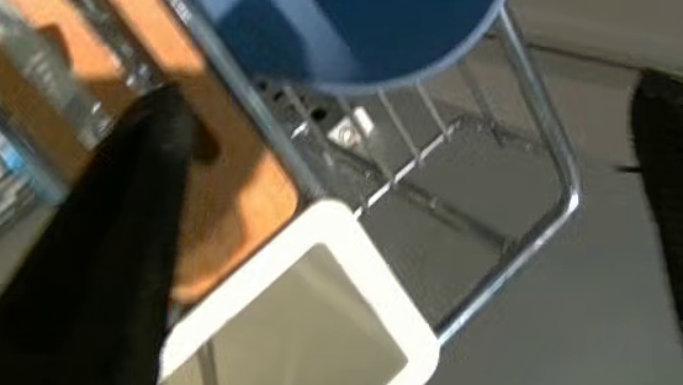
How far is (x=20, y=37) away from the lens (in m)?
0.17

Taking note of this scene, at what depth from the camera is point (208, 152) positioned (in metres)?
0.20

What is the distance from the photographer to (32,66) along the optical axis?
0.574ft

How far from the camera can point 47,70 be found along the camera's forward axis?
0.18 meters

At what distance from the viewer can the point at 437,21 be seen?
19.3 centimetres

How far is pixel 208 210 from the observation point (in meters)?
0.20

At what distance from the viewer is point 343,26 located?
0.706ft
